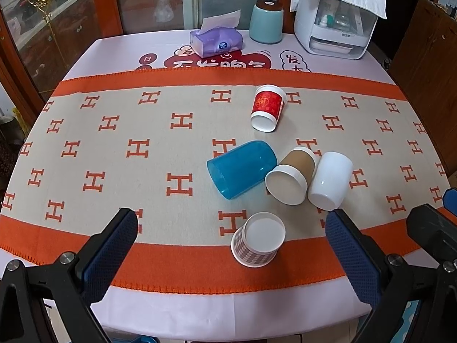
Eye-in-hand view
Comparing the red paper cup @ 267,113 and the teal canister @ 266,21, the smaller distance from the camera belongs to the red paper cup.
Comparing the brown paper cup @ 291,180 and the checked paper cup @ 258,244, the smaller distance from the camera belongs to the checked paper cup.
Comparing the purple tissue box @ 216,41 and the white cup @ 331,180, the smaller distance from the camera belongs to the white cup.
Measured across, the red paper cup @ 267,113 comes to 5.8 centimetres.
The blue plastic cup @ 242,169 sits 33.9 centimetres from the camera.
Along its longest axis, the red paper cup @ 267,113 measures 9.7 centimetres.
